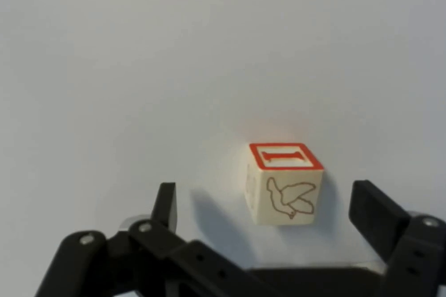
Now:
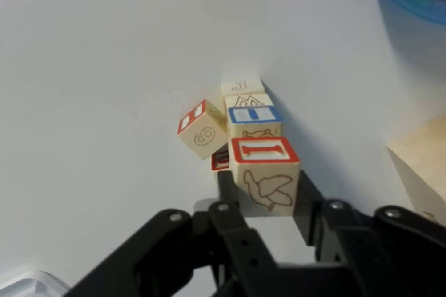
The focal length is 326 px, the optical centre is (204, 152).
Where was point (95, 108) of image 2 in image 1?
hidden
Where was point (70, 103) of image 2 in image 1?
hidden
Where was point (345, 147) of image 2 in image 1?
out of view
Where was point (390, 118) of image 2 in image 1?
out of view
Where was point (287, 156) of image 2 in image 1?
moved
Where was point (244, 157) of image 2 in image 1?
moved
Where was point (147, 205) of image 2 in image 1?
out of view
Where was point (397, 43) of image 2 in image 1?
out of view
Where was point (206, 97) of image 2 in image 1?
hidden
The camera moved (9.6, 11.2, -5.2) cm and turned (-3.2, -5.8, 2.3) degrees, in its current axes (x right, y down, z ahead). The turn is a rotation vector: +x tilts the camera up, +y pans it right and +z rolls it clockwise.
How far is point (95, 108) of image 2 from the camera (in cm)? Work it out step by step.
In image 1: hidden, so can't triangulate
Depth ≈ 26.5 cm
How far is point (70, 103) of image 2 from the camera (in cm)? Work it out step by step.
In image 1: hidden, so can't triangulate
Depth ≈ 26.3 cm
